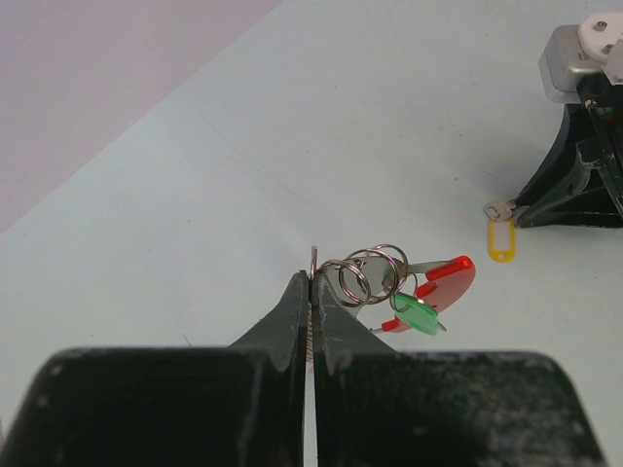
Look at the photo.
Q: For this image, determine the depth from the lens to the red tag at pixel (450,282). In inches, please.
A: 8.3
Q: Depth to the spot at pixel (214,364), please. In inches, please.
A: 1.3
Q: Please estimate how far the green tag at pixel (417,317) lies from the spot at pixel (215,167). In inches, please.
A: 14.3
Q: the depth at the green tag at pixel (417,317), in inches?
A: 8.2
